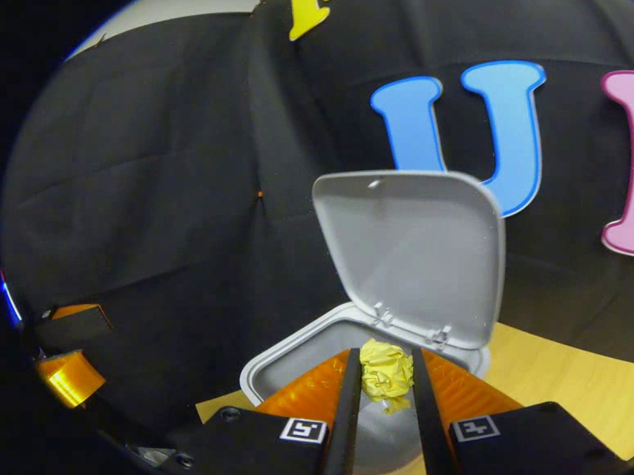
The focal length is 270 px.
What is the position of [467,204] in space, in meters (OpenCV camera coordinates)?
(0.110, -0.029, 0.170)

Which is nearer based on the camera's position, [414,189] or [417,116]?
[414,189]

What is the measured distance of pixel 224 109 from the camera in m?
0.695

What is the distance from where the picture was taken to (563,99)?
7.79 inches

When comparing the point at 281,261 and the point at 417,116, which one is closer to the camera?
the point at 417,116

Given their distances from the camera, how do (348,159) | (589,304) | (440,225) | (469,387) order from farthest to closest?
(348,159), (589,304), (440,225), (469,387)

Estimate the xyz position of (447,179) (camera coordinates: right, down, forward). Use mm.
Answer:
(95, -50, 173)

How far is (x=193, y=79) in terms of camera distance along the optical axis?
0.655 m

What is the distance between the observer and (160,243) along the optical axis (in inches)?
30.15

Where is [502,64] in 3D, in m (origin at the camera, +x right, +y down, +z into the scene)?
(0.266, -0.321, 0.246)

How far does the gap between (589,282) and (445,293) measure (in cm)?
37.0

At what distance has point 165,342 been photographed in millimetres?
781

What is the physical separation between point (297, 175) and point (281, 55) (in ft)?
1.533

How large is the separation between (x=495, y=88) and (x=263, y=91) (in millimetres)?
673

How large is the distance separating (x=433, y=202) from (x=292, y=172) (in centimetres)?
68.6

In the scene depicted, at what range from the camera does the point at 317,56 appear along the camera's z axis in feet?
1.797

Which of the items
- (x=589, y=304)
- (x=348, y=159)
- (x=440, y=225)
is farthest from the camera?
(x=348, y=159)

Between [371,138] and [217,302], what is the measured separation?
2.532 ft

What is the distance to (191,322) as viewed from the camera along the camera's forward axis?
834mm

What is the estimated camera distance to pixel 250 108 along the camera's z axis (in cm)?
73.5

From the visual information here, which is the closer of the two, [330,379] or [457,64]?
[330,379]

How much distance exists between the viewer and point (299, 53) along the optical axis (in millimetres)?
599

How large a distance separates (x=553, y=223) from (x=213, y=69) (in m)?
1.012
